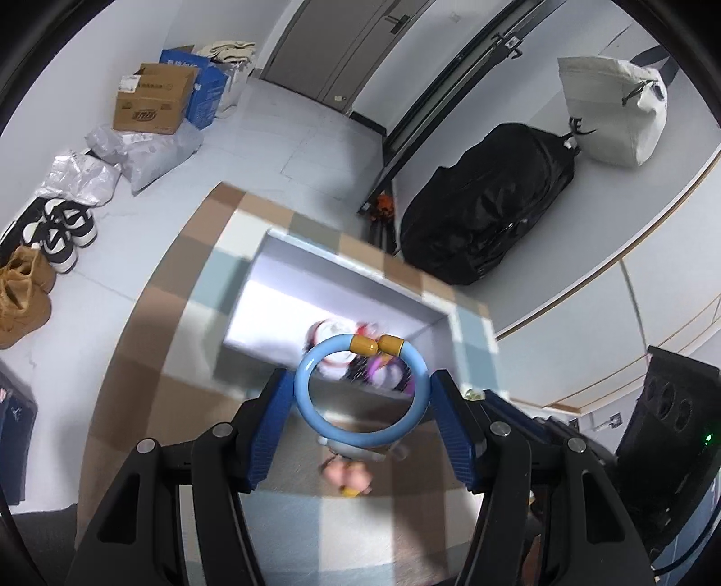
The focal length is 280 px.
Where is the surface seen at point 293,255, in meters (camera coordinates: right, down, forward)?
(-0.051, -0.040, 0.207)

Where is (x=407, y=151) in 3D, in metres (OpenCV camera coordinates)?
(0.175, -0.575, 0.899)

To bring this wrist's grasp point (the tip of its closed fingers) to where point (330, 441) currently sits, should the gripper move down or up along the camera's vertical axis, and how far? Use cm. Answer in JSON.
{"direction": "down", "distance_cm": 2.3}

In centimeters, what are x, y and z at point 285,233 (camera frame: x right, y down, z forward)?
(-8.0, -7.9, 28.5)

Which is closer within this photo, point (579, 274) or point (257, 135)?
point (579, 274)

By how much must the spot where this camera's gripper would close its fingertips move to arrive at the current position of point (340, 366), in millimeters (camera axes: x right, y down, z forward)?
(-15, 15, 100)

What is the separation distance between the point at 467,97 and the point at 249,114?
1153 mm

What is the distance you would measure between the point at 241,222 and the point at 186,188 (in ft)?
2.421

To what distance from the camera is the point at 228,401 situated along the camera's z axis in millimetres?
169

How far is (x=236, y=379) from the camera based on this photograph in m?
0.167

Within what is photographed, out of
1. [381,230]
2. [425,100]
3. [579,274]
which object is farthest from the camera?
[425,100]

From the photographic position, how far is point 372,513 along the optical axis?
0.570ft

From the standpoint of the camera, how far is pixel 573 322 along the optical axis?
18.82 inches

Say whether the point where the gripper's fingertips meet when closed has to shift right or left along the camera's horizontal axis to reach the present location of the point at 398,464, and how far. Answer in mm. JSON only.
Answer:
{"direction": "right", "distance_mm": 34}

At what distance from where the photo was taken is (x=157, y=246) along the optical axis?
599 mm

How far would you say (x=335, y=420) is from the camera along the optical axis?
206 mm

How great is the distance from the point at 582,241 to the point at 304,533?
57.7cm

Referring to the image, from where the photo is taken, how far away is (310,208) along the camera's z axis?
1017 mm

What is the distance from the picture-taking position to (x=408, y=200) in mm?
1130

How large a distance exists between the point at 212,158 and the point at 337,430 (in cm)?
115.2

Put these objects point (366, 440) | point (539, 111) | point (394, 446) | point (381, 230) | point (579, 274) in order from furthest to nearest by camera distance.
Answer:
point (381, 230) → point (539, 111) → point (579, 274) → point (394, 446) → point (366, 440)

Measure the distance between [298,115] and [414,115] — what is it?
2.778 feet

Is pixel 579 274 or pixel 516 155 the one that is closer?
pixel 579 274

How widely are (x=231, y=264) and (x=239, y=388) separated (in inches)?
4.39

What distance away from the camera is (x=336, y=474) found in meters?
0.170

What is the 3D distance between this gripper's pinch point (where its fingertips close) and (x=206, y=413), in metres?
0.111
